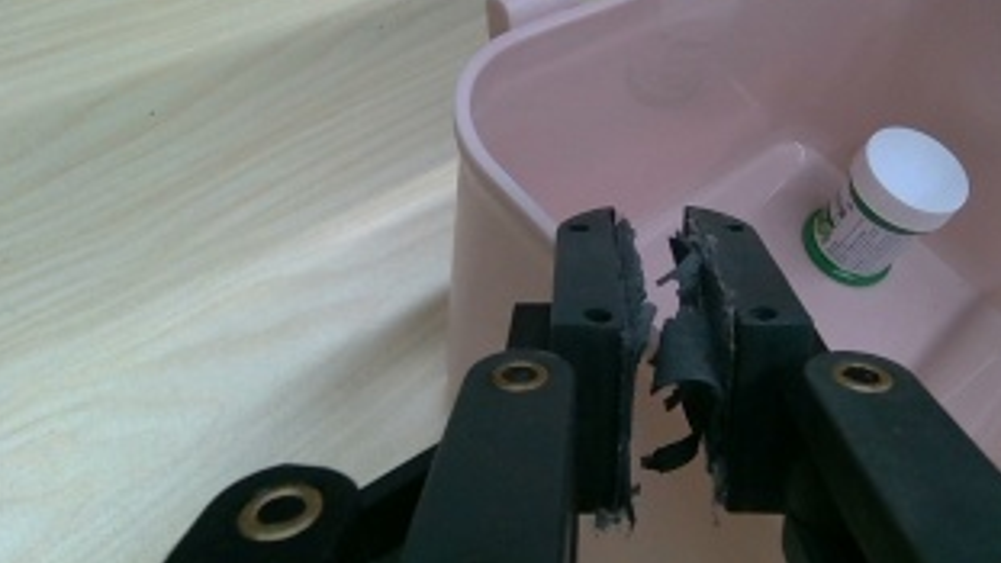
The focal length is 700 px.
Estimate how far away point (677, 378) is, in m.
0.08
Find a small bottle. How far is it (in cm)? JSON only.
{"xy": [906, 188], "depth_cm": 24.4}
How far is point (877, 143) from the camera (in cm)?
25.4
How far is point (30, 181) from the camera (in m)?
0.24
